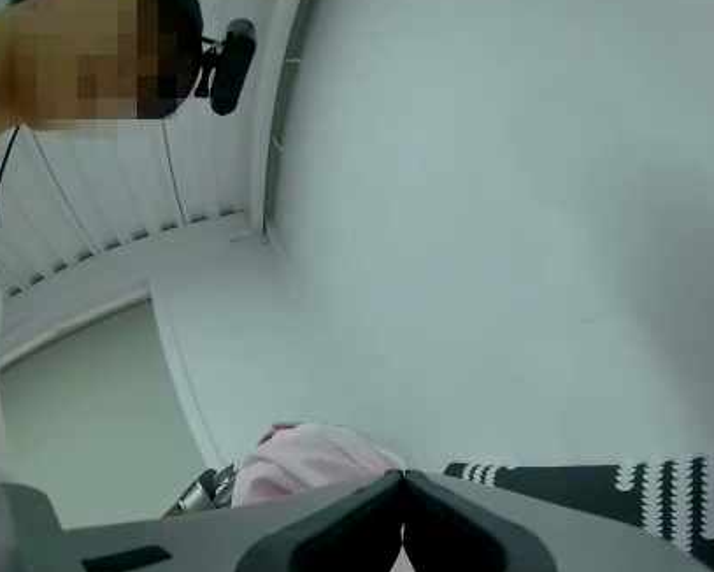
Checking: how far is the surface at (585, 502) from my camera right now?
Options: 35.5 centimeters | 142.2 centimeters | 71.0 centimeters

35.5 centimeters

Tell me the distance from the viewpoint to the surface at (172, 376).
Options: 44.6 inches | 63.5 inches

63.5 inches

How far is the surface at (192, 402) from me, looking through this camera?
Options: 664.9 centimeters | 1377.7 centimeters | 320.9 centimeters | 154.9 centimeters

154.9 centimeters

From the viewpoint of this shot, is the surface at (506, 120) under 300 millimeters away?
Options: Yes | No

No

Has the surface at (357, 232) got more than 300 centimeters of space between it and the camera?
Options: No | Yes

No

